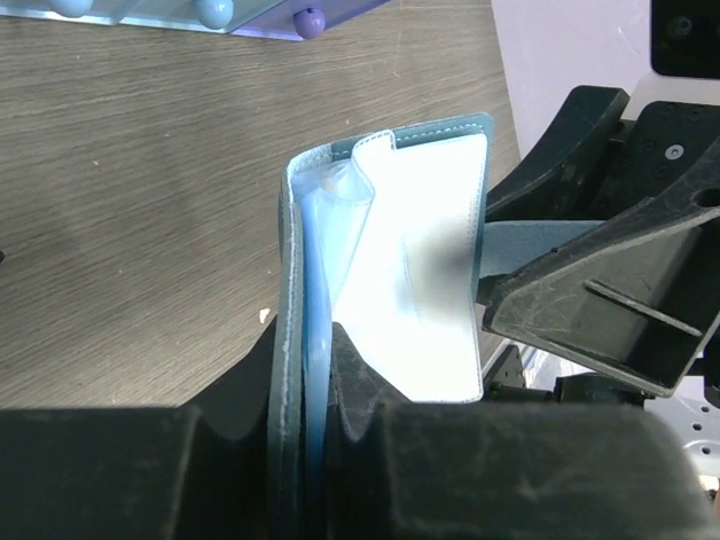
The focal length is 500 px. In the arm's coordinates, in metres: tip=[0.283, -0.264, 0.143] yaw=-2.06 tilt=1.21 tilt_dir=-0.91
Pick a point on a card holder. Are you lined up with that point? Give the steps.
Card holder: at (412, 252)
Where the gripper would land if lowered vertically: (106, 331)
Error right in the picture ≈ 0.024 m
Error up in the picture ≈ 0.023 m
Picture right, in the arm's axes = (cos(yaw), sin(yaw)) = (cos(-2.06), sin(-2.06)) = (-0.470, -0.883)
Picture up, in the arm's axes = (-sin(yaw), cos(yaw)) = (0.883, -0.470)
Move = error right · picture right + error up · picture up = 0.024 · (-0.470, -0.883) + 0.023 · (0.883, -0.470) = (0.009, -0.032) m
New position = tip + move = (0.283, -0.264) + (0.009, -0.032) = (0.292, -0.296) m
Length of the move = √(0.009² + (-0.032)²) = 0.033 m
Lined up (within 0.02 m)? 0.033 ≥ 0.02, so no
